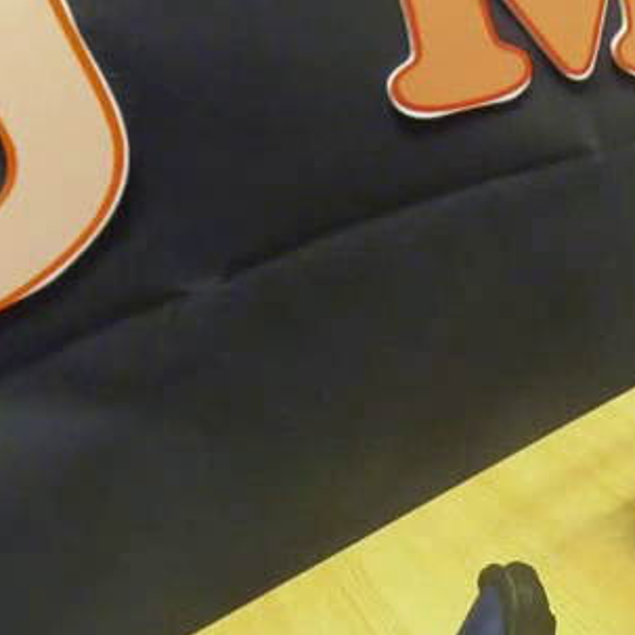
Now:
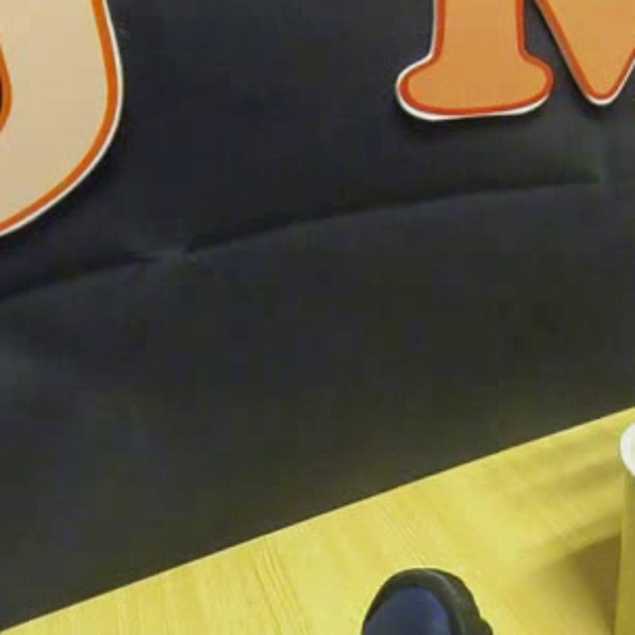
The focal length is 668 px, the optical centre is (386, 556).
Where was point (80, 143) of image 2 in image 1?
[95, 190]
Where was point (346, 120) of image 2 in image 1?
[346, 130]
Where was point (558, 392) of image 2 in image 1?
[598, 365]
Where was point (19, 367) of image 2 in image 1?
[76, 418]
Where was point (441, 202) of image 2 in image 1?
[451, 196]
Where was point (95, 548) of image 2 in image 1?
[181, 586]
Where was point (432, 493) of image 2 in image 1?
[499, 482]
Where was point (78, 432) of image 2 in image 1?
[146, 474]
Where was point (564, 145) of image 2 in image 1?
[555, 123]
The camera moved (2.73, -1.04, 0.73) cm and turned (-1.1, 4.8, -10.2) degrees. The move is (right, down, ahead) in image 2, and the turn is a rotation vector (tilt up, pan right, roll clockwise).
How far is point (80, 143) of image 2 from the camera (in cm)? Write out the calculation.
In image 1: (95, 190)
Lens distortion: too large to triangulate
Depth ≈ 31.1 cm
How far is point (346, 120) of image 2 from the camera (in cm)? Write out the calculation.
In image 1: (346, 130)
Lens distortion: too large to triangulate
Depth ≈ 35.9 cm
